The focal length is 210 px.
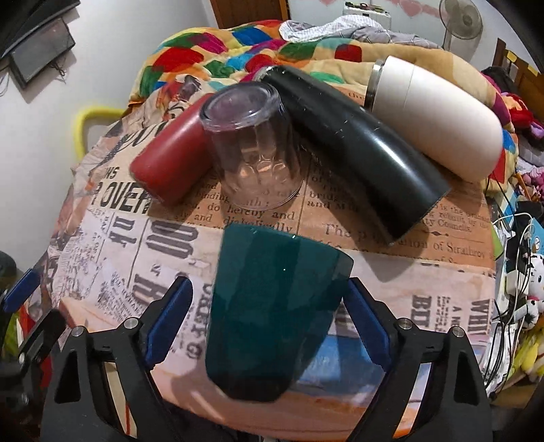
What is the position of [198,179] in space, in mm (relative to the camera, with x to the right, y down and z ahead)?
(-61, -42, 183)

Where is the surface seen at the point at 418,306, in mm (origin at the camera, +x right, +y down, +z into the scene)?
(113, 60, 116)

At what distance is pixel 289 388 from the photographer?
11.3cm

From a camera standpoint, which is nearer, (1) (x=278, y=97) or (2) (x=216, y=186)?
(1) (x=278, y=97)

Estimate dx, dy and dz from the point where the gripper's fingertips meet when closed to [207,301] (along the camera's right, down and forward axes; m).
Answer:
(-0.046, 0.023, 0.021)

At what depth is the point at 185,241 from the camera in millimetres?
176

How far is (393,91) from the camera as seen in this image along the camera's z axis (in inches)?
4.79

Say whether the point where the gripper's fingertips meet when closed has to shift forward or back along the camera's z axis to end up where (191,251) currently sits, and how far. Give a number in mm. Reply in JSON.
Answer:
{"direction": "forward", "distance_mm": 42}

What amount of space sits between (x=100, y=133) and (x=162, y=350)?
4.870 feet

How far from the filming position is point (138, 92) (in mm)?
556

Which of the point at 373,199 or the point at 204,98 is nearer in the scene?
the point at 373,199

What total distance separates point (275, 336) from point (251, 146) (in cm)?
10.4

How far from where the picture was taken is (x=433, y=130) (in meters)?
0.12

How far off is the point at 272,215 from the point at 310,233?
34 millimetres

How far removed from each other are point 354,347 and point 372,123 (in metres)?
0.15

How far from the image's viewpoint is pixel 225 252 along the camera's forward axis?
0.10 meters

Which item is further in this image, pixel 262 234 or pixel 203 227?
pixel 203 227

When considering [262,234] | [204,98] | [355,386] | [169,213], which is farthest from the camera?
[169,213]

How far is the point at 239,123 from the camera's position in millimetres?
107

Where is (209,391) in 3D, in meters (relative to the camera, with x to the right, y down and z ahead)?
(-0.042, 0.128, 0.120)

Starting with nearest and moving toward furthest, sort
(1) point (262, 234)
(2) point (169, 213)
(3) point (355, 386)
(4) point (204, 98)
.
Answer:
(1) point (262, 234) → (3) point (355, 386) → (4) point (204, 98) → (2) point (169, 213)

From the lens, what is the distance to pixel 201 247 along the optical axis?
0.17 m

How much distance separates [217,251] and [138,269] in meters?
0.09

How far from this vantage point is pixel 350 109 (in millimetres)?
123

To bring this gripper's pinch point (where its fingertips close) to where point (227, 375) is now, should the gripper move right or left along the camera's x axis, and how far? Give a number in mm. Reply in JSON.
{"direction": "left", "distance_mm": 22}

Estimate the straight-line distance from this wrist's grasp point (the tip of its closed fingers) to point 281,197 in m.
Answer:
0.07

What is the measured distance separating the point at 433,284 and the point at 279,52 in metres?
0.70
